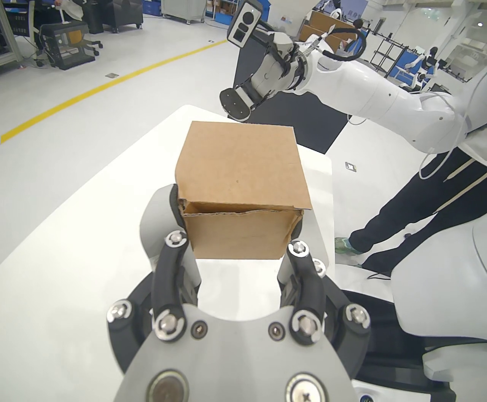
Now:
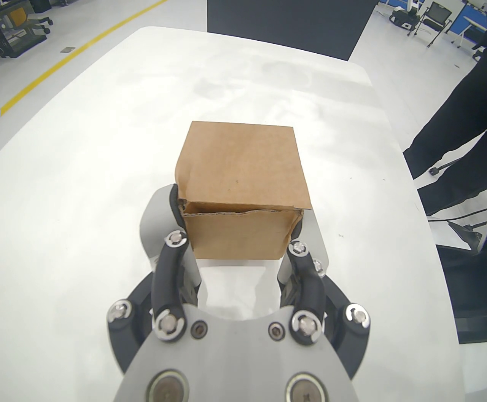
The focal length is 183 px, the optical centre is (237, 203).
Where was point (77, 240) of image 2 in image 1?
[134, 246]
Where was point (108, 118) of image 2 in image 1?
[157, 176]
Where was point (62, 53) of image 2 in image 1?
[106, 77]
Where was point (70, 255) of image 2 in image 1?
[129, 254]
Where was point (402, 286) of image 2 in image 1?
hidden
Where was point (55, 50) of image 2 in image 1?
[101, 73]
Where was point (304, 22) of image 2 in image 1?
[304, 106]
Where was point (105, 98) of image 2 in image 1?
[156, 160]
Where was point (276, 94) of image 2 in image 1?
hidden
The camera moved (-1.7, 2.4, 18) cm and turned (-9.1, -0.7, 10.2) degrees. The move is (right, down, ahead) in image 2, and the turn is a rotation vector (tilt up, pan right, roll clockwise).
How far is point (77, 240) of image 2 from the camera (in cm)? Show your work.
Same point in image 1: (134, 246)
Lens distortion: too large to triangulate
Estimated depth ≈ 18.0 cm
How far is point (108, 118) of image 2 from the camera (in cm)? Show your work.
Same point in image 1: (157, 176)
Lens distortion: too large to triangulate
Estimated depth ≈ 26.7 cm
